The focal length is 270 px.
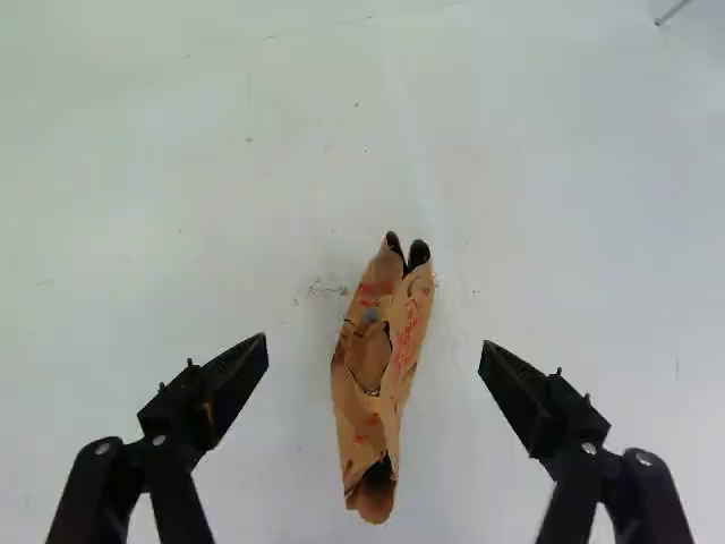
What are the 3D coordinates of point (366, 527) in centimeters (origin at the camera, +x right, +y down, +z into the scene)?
(-1.4, 57.5, 62.2)

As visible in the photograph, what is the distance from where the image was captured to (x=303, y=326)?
2.249ft

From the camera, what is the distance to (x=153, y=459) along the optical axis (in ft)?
0.31

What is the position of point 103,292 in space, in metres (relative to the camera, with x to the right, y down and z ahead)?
(-0.703, 0.029, 0.694)

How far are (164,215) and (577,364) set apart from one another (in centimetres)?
114.2

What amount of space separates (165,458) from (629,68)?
51.16 inches

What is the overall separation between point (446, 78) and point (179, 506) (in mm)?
992

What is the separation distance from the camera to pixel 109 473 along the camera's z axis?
9.0cm

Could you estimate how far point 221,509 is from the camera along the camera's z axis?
24.78 inches

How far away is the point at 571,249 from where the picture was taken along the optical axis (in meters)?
0.71

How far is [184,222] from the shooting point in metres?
0.72

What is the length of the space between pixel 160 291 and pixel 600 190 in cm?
121.0

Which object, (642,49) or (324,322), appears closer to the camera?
(324,322)

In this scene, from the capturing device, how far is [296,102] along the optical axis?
2.511 ft

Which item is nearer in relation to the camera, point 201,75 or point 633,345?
point 633,345

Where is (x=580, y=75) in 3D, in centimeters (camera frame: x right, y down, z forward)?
(61.3, -60.8, 77.6)

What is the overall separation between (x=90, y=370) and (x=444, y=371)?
898mm

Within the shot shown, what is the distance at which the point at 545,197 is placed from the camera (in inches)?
28.68

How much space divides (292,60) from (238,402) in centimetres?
97.0

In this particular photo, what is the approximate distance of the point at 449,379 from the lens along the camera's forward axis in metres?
0.67
